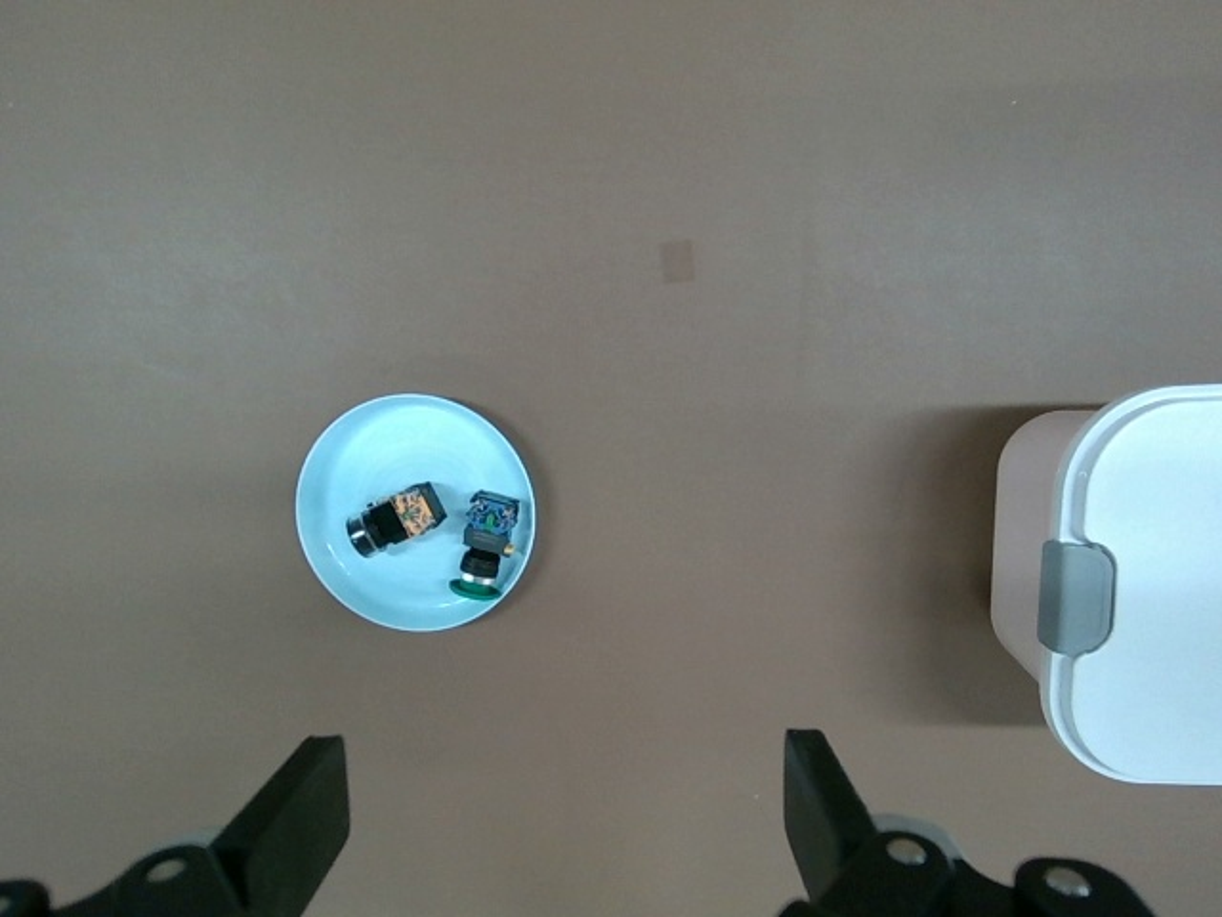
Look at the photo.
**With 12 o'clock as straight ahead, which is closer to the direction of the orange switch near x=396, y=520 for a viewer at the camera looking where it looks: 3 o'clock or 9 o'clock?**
9 o'clock

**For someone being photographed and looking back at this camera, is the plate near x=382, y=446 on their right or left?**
right

